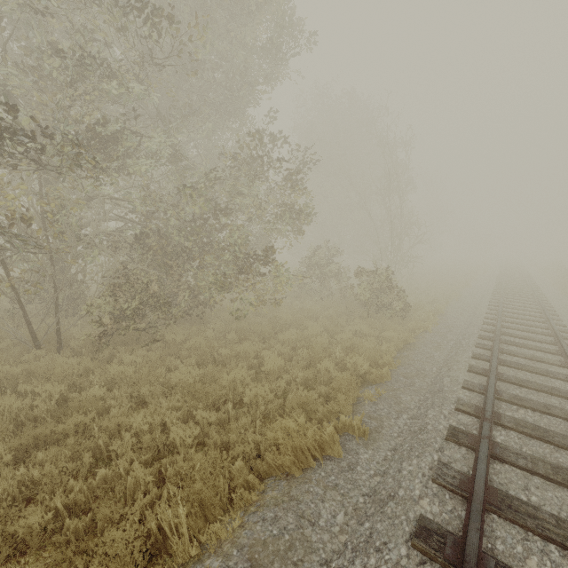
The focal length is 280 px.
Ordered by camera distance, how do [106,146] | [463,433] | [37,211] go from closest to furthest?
1. [463,433]
2. [106,146]
3. [37,211]

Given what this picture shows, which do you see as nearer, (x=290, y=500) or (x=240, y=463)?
(x=290, y=500)

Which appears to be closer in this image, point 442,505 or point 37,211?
point 442,505

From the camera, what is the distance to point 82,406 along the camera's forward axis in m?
5.45

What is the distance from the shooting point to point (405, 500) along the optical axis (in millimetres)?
3379

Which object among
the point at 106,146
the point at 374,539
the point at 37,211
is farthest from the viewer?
the point at 37,211

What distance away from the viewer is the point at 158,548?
337cm

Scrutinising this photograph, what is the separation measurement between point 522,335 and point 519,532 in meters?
8.35

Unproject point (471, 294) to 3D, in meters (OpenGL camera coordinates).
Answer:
(11.43, -0.62, -17.30)

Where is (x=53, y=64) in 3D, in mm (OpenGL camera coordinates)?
(-4859, 4635, -5992)

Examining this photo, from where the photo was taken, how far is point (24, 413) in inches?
202

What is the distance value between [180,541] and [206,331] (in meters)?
5.95

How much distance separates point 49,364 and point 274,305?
6.35 meters

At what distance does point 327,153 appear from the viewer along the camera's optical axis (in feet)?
86.3

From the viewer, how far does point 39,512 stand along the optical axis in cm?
347

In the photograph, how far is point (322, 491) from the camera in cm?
360

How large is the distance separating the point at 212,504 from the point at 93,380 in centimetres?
447

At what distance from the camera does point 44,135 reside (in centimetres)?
494

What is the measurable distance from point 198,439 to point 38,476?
220 centimetres

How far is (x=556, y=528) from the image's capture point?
3.05 meters

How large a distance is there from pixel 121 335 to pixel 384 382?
7718mm

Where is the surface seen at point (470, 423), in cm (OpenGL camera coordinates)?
(317, -237, -482)

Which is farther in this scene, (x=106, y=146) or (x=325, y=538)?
(x=106, y=146)
